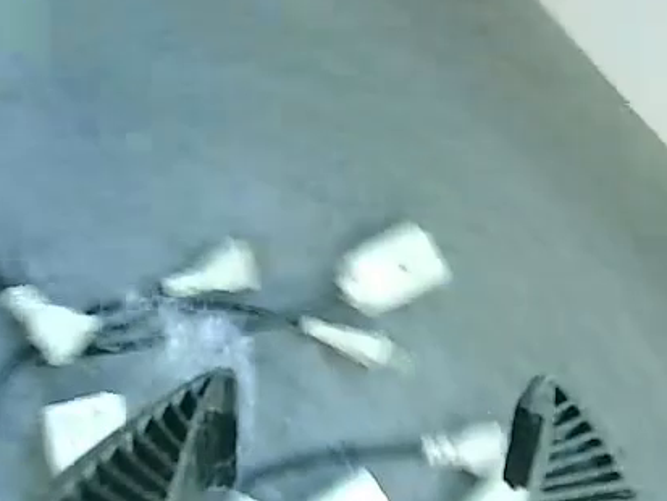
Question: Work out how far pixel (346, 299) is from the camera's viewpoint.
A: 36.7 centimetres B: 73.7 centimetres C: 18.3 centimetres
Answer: A

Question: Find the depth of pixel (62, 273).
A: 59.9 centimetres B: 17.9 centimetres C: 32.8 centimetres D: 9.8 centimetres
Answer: C

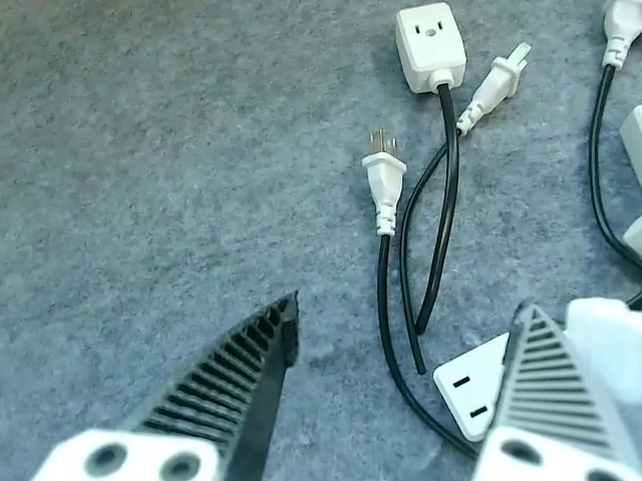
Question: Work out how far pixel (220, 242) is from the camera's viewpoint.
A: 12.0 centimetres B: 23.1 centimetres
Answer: B

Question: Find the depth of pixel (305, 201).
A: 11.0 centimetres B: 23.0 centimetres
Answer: B

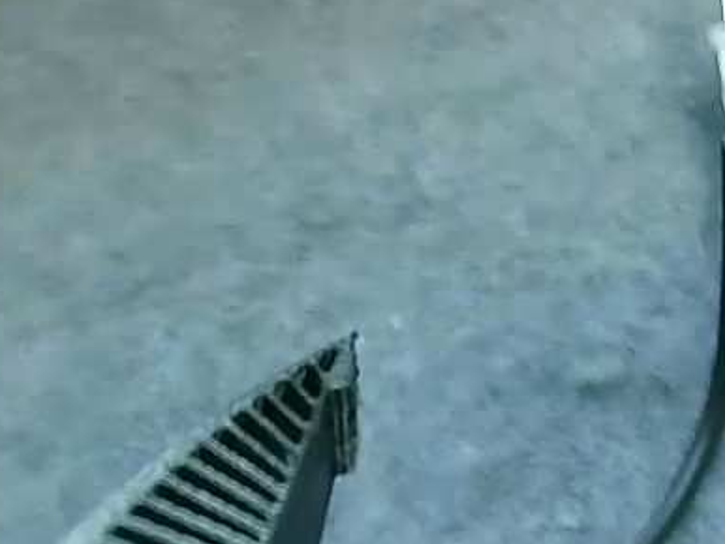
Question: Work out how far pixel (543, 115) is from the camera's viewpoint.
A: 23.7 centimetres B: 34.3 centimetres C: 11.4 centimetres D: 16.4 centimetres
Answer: A

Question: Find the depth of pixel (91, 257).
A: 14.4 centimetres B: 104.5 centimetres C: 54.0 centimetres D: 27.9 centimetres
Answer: D

